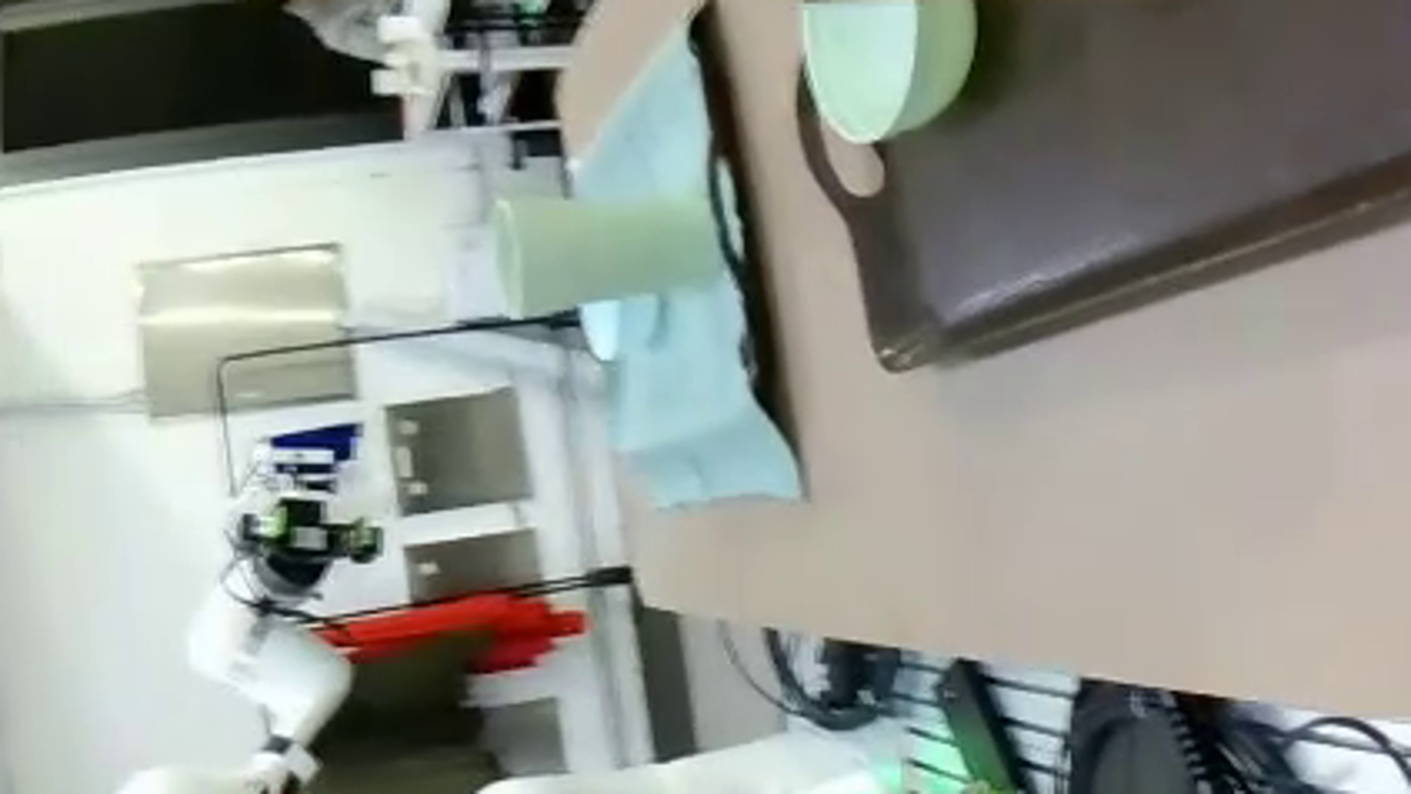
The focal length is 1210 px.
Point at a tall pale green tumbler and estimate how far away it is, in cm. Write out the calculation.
Pixel: (572, 251)
Edges: (603, 200), (614, 300)
Size in the image = sqrt((614 - 603)**2 + (300 - 200)**2) = 101 px
Physical size ~ 7.2 cm
Depth = focal length * physical size / size in the image = 1210 * 7.2 / 101 = 86.3 cm
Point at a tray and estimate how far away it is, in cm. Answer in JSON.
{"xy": [1129, 151], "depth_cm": 43.7}
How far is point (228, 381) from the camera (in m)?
4.276
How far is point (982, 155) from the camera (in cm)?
53.7
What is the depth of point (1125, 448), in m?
0.477
